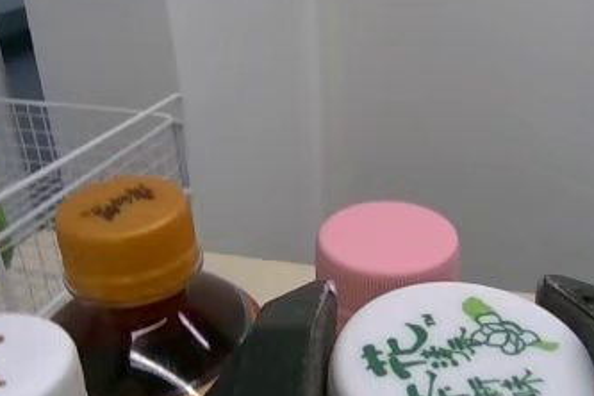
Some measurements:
**Question:** Suppose the robot picks up the pink cap near (379,248), then the orange cap near (123,231). Which way does its hand move between the picks, left or right?
**Answer:** left

**Question:** If the robot exchanged the positions of the pink cap near (379,248) and the orange cap near (123,231), would the orange cap near (123,231) appear on the left or right of the pink cap near (379,248)?
**Answer:** right

